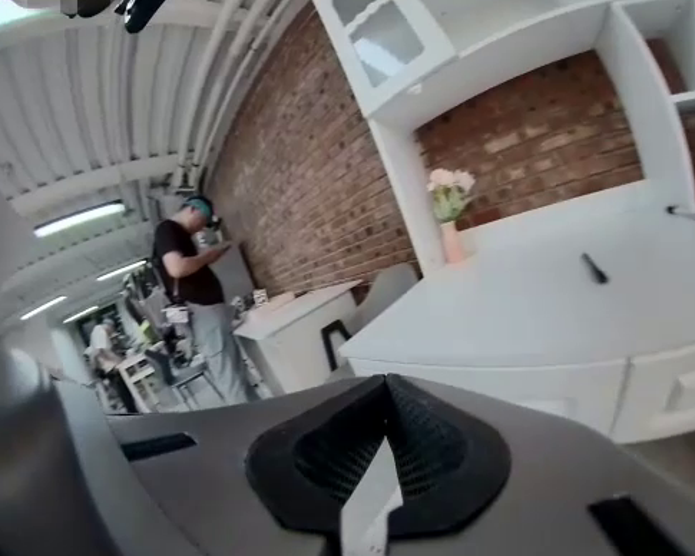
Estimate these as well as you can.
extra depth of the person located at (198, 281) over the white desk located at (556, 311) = 95.4 centimeters
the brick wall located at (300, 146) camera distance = 122.4 centimeters
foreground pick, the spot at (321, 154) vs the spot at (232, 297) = the spot at (321, 154)
